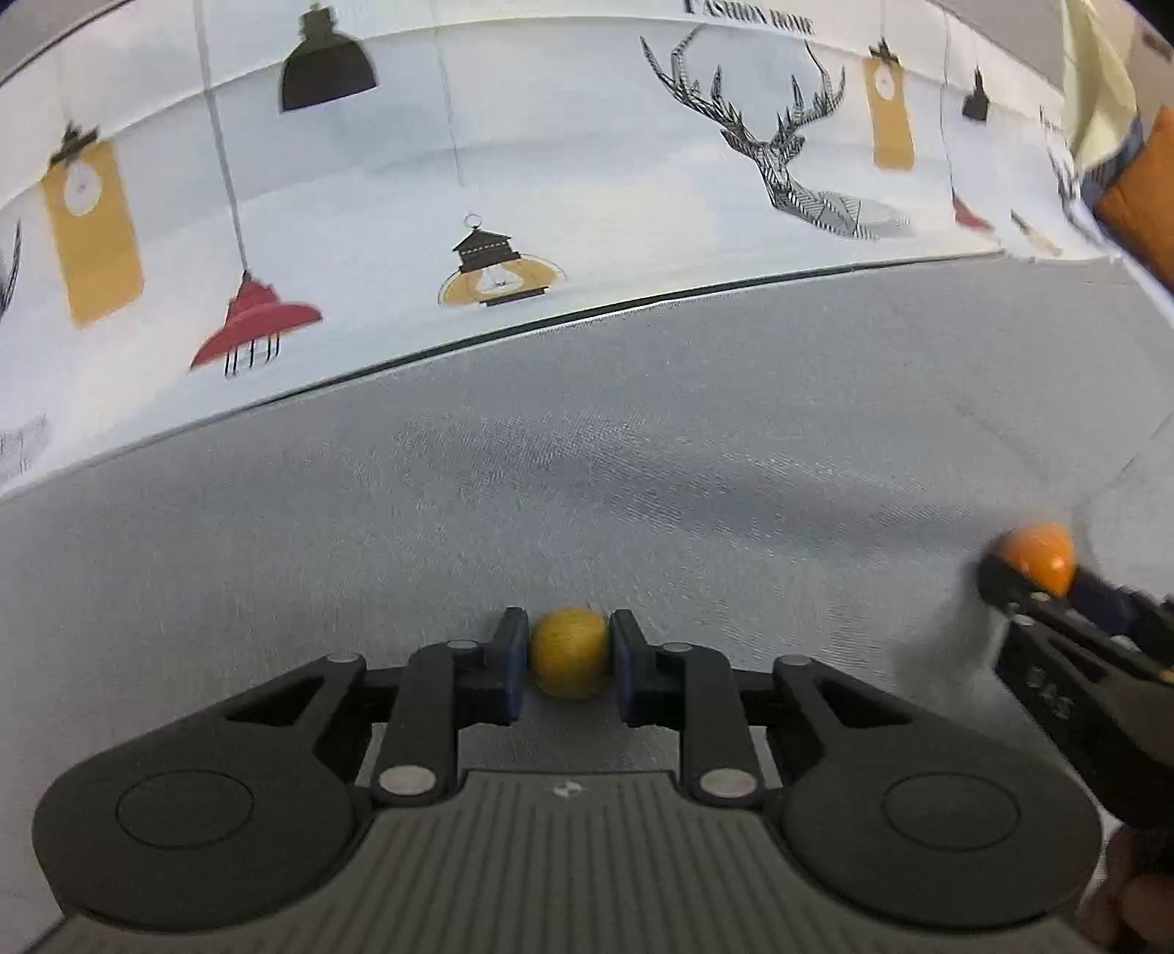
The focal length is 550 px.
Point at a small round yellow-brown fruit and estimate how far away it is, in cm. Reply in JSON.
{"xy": [569, 641], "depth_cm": 13.1}
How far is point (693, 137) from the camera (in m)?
0.311
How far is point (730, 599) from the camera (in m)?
0.167
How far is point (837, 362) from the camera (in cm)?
23.6
